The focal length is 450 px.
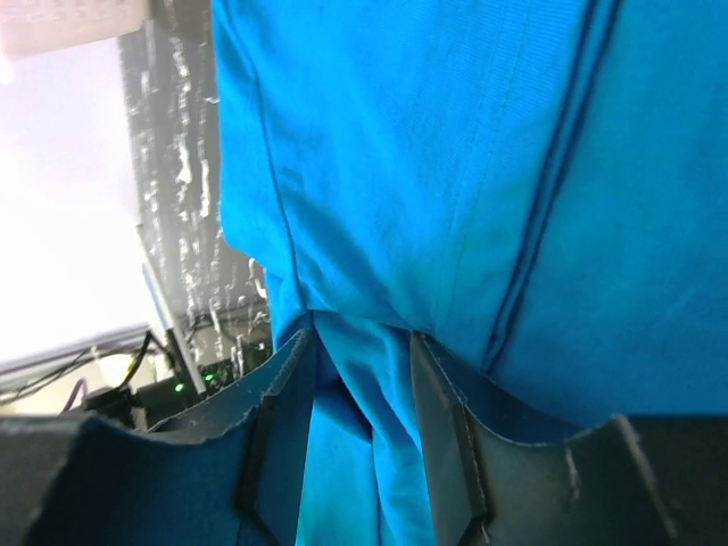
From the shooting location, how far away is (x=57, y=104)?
548mm

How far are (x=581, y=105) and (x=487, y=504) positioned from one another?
0.251 ft

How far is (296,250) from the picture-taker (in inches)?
6.41

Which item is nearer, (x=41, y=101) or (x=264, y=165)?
(x=264, y=165)

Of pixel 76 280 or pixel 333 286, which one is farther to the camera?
pixel 76 280

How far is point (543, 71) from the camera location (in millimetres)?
91

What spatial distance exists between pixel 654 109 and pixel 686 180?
1.4 centimetres

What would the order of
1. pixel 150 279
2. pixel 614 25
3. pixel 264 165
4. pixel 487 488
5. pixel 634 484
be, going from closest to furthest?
pixel 634 484 < pixel 487 488 < pixel 614 25 < pixel 264 165 < pixel 150 279

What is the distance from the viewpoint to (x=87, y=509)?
3.3 cm

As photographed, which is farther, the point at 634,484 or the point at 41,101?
the point at 41,101

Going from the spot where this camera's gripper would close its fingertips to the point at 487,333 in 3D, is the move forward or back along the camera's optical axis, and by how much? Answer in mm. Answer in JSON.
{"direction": "back", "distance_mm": 32}

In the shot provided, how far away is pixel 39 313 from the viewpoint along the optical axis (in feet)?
2.530

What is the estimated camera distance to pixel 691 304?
81mm

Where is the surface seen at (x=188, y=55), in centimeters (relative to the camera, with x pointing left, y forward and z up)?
(11.9, 29.2, 14.7)

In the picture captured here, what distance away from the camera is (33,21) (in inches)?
11.57

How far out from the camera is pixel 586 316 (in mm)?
98

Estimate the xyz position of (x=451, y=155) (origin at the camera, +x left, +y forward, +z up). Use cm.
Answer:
(-2.1, 11.3, 3.1)

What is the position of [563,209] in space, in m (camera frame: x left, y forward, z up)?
(-0.043, 0.098, 0.015)

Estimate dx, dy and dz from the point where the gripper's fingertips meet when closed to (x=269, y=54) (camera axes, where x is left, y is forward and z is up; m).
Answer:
(0.035, 0.015, 0.103)

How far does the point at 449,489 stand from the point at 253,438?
1.51 inches

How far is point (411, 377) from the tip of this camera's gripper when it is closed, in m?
0.021

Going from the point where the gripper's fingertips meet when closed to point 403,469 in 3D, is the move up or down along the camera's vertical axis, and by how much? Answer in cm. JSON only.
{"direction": "down", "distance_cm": 4.8}

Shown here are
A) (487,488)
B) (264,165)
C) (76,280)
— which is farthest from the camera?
(76,280)

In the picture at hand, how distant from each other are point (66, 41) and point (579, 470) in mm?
413

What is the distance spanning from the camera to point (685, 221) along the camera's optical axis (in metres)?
0.080

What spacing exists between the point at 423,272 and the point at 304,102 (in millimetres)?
77

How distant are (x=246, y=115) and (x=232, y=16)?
0.125ft
